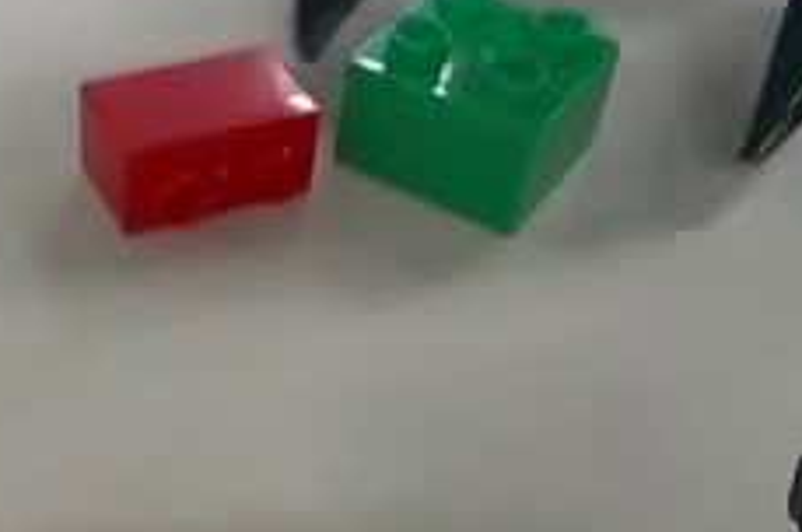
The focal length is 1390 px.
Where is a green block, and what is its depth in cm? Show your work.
Location: (474, 99)
Opposite edges: (363, 46), (588, 143)
Span in pixels = √((588 - 363)² + (143 - 46)²) = 245 px
Physical span ≈ 3.8 cm
Depth = focal length × physical span / span in pixels = 1390 × 3.8 / 245 = 21.6 cm
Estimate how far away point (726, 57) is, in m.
0.232
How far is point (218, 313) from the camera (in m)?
0.189
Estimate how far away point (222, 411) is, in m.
0.176
